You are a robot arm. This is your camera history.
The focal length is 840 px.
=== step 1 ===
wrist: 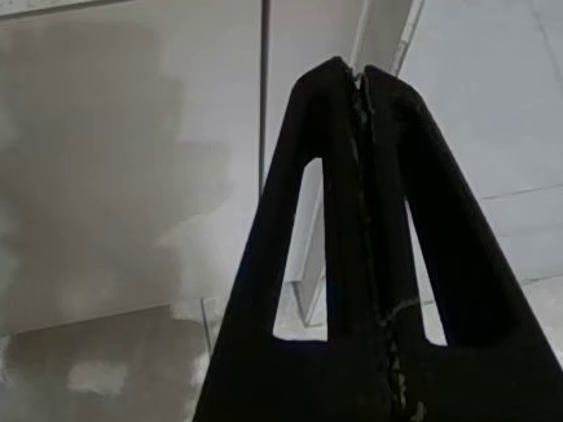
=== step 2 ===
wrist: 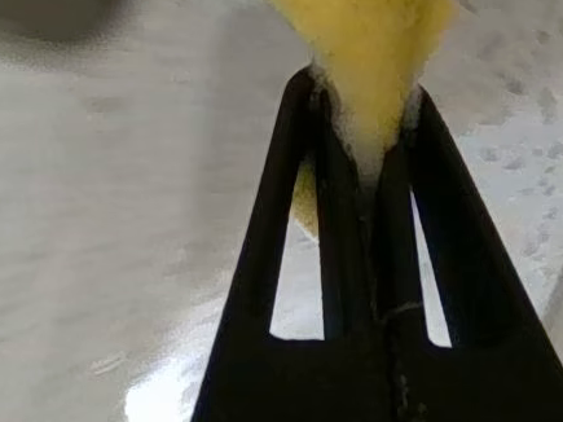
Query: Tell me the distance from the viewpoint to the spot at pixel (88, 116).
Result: 17.1 cm.
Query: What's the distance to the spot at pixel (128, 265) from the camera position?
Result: 18.1 cm.
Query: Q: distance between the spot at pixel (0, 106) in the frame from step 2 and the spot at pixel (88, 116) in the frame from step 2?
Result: 1.8 cm.
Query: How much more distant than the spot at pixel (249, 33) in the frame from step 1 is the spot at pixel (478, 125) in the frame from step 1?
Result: 16.0 cm.
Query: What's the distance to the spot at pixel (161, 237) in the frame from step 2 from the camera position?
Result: 18.0 cm.
